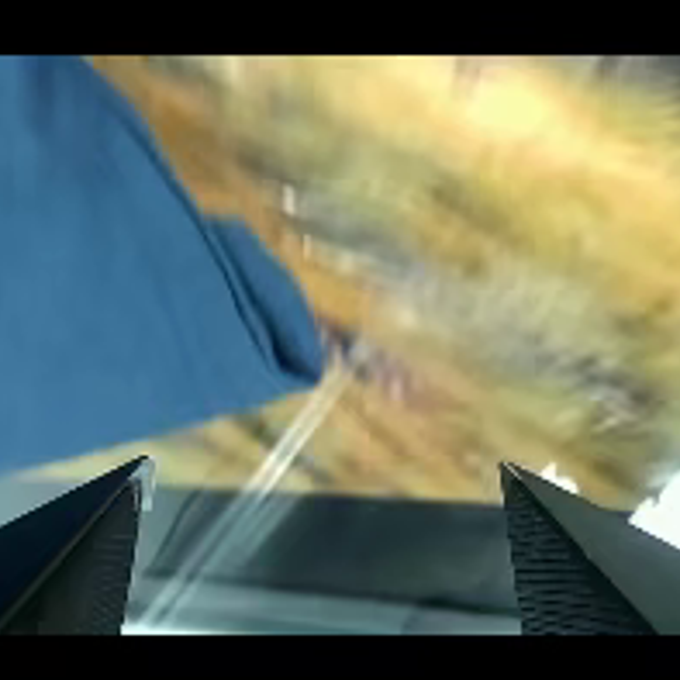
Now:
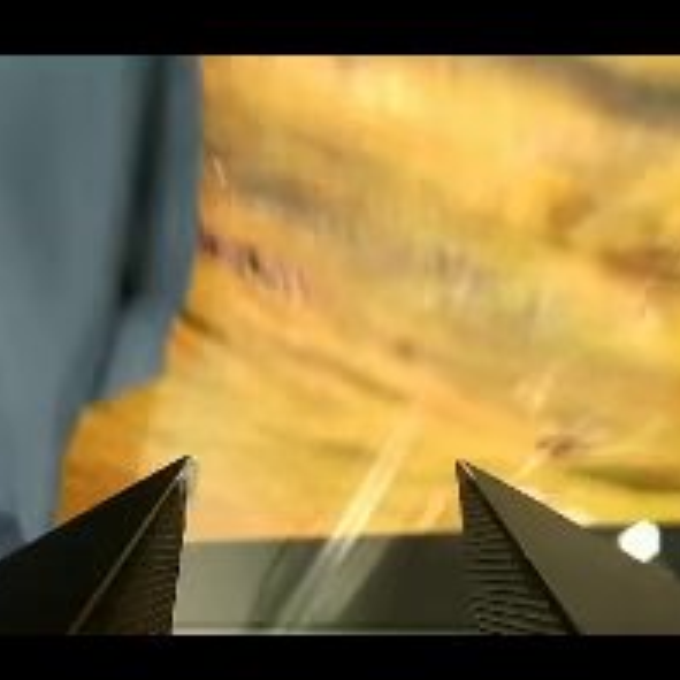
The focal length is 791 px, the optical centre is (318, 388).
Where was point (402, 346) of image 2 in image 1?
moved
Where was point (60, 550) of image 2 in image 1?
on the gripper
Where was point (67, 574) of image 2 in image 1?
on the gripper
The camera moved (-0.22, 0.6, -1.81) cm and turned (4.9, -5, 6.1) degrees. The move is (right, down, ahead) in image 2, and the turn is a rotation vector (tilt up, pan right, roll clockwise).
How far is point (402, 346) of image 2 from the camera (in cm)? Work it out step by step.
Same point in image 1: it moved, so can't triangulate
Depth ≈ 26.0 cm
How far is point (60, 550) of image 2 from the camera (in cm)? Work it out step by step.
Same point in image 1: it moves with the camera, so can't triangulate
Depth ≈ 8.7 cm
